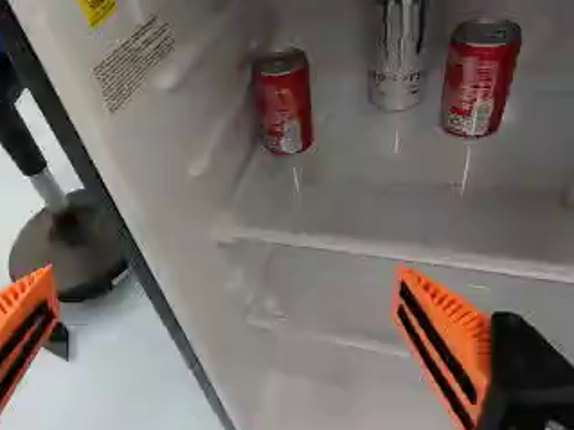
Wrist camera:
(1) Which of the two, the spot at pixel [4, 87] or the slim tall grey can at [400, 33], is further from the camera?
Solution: The spot at pixel [4, 87].
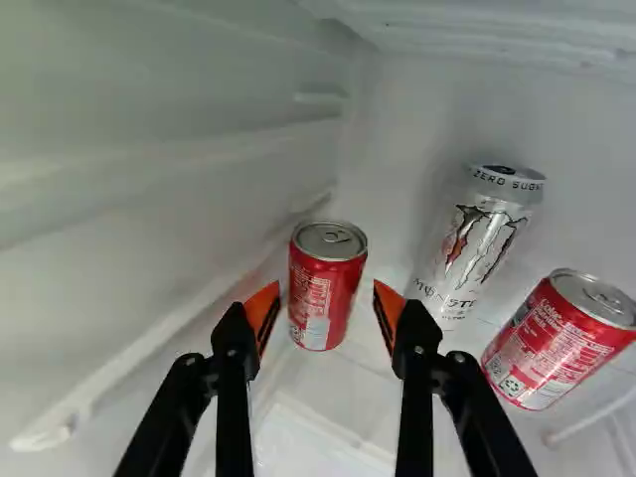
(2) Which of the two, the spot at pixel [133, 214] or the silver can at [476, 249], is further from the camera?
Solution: The silver can at [476, 249].
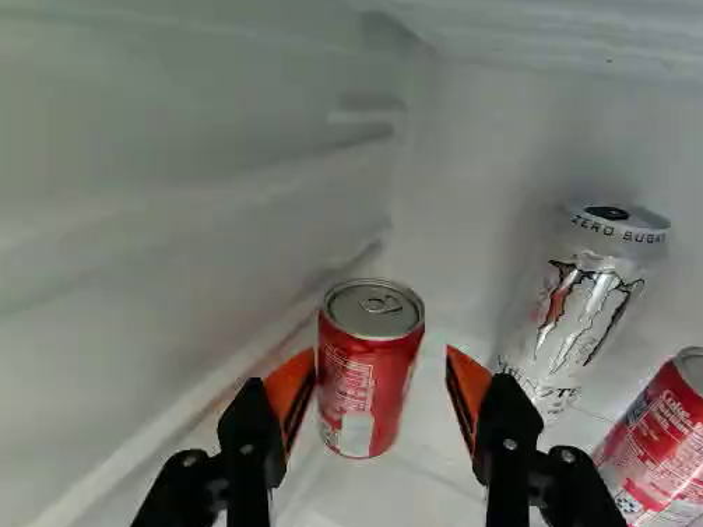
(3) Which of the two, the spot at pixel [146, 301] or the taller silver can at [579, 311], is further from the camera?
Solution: The taller silver can at [579, 311].
